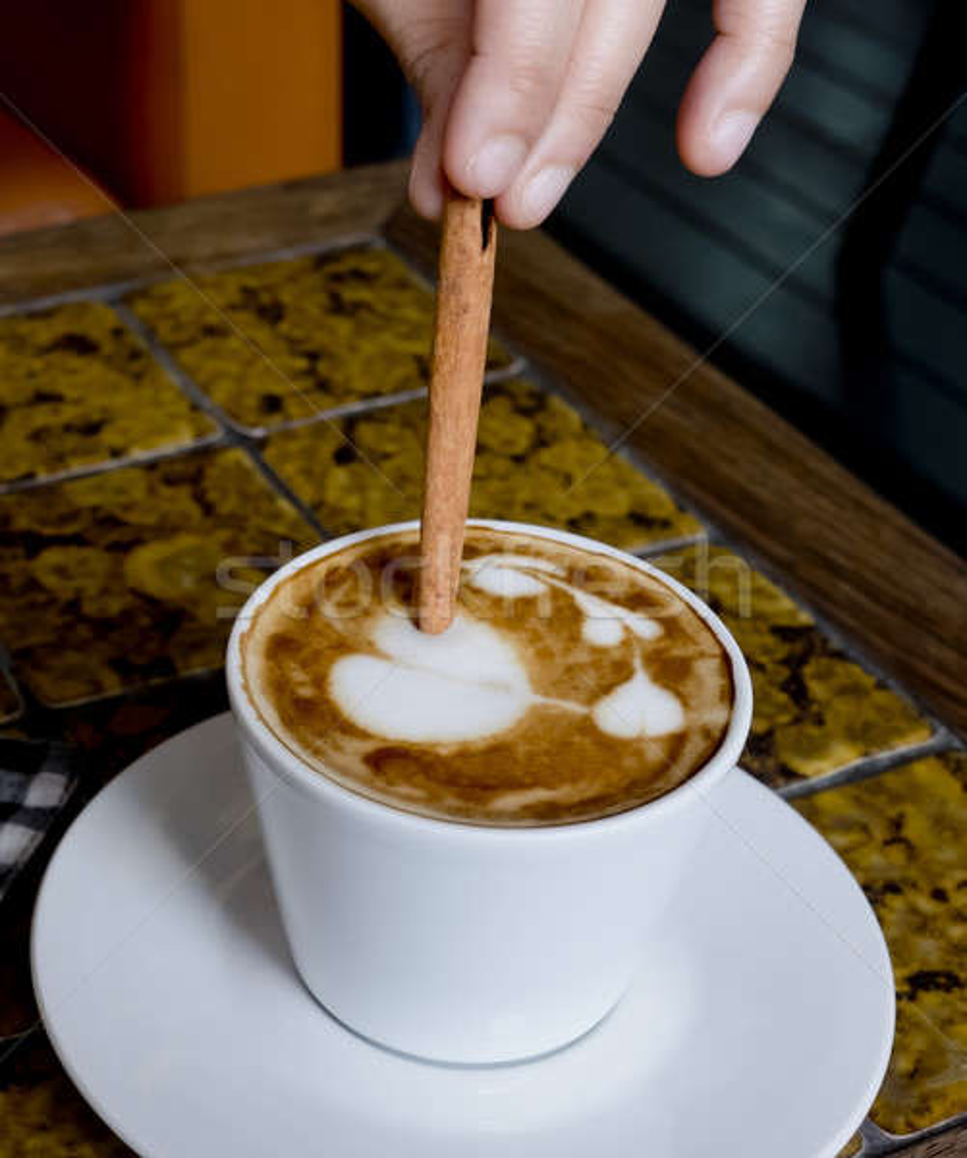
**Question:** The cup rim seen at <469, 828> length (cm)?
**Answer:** 8.4 centimetres

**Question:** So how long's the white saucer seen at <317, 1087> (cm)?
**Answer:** 14.6 centimetres

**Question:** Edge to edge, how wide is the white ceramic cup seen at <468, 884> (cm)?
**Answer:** 8.9 centimetres

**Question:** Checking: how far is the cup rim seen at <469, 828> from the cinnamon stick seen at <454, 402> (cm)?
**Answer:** 7.4 centimetres

